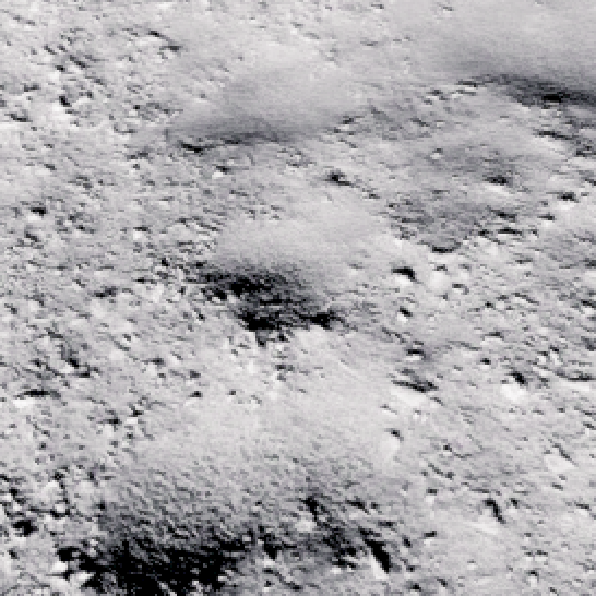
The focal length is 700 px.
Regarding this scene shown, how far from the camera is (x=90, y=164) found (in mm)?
3843

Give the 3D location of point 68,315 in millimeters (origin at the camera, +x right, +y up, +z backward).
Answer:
(-989, -46, -3187)

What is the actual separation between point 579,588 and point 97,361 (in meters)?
1.93

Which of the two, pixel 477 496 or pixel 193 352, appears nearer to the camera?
pixel 477 496

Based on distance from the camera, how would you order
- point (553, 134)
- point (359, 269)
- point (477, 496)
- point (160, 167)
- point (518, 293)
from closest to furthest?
point (477, 496) → point (518, 293) → point (359, 269) → point (553, 134) → point (160, 167)

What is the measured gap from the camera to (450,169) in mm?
3315

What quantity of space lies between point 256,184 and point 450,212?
99 cm

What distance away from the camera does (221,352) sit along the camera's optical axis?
291 cm

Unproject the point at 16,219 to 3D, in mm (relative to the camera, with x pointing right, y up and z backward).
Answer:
(-1431, 430, -3661)

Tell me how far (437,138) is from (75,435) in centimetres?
213

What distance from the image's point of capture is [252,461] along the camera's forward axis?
8.58ft

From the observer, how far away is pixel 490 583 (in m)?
2.24

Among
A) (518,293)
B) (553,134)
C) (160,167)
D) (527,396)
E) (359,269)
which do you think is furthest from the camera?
(160,167)

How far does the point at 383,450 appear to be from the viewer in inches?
100.0

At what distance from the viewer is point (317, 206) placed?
3.32 meters

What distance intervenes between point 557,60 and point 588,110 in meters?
0.49

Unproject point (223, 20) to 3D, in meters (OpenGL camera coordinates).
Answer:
(-0.49, 1.84, -4.40)

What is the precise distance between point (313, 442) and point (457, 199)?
1302 mm

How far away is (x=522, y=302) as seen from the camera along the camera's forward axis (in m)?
2.78

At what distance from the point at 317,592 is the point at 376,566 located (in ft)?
0.63

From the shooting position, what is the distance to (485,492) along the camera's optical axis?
2390 millimetres

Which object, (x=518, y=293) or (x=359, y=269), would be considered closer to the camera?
(x=518, y=293)

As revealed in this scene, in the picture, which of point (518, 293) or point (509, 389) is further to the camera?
point (518, 293)
